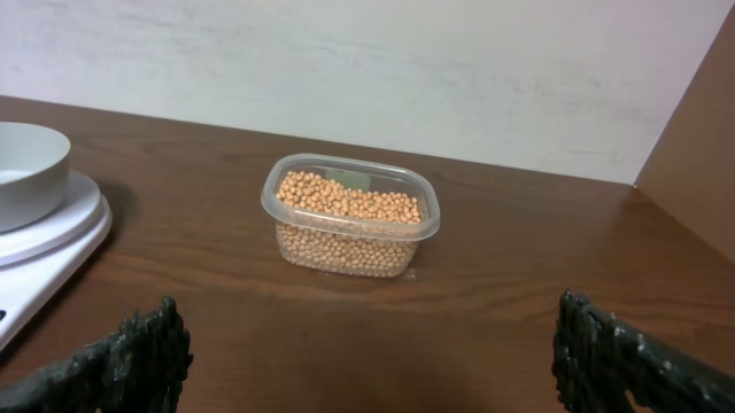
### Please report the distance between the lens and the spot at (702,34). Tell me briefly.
Roughly 58.2cm from the viewpoint.

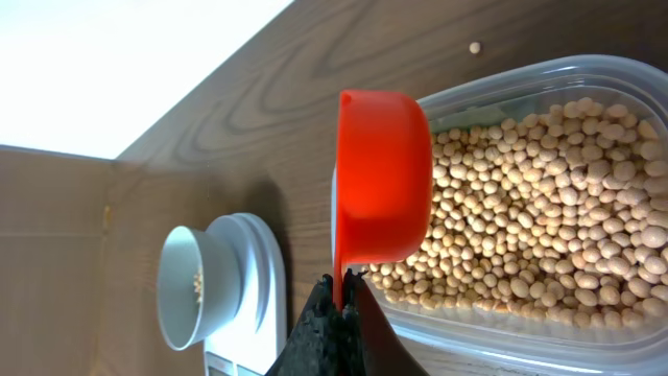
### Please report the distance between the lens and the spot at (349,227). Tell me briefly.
Roughly 9.3cm from the viewpoint.

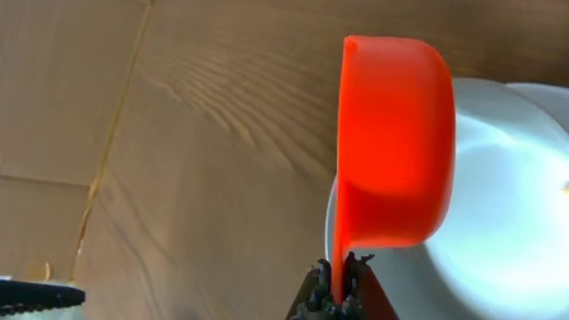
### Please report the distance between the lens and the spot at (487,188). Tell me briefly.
Roughly 18.0cm from the viewpoint.

